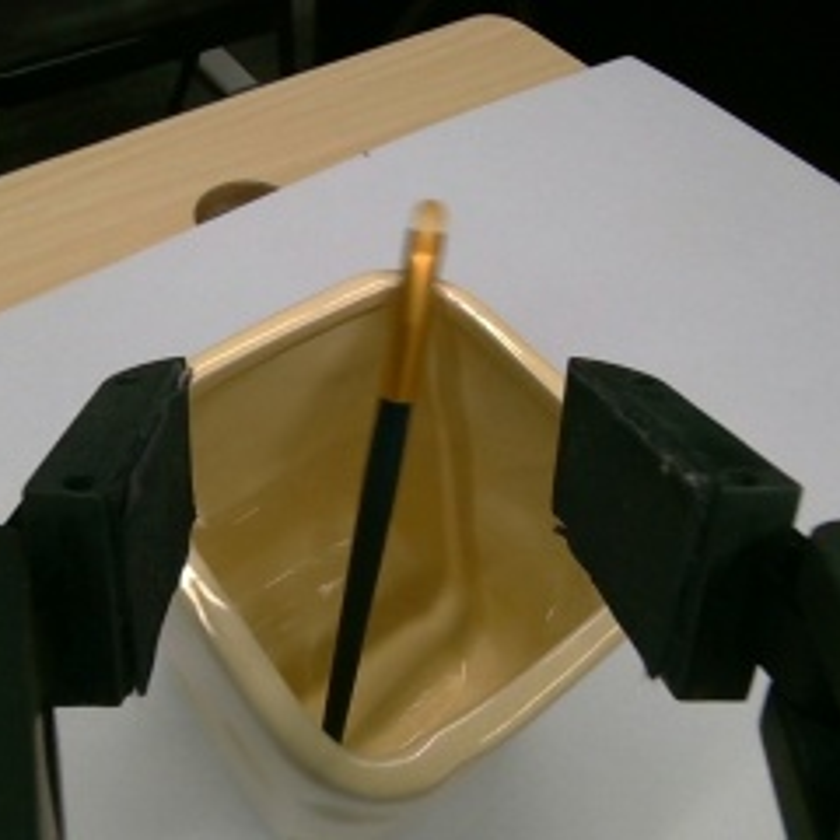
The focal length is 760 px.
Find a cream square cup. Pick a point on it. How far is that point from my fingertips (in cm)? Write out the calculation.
Where the fingertips would meet: pixel (362, 387), depth ≈ 10.8 cm
Cream square cup: pixel (491, 621), depth ≈ 20.9 cm
Forward = object depth - fingertip depth = 20.9 - 10.8 = 10.1 cm
Right of the fingertips ≈ 4.0 cm
Down from the fingertips ≈ 6.0 cm
Straight-line distance = sqrt(forward^2 + right^2 + down^2) = sqrt(10.1^2 + 4.0^2 + 6.0^2) = 12.4 cm
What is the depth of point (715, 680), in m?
0.080
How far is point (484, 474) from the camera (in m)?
0.179
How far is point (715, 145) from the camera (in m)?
0.384
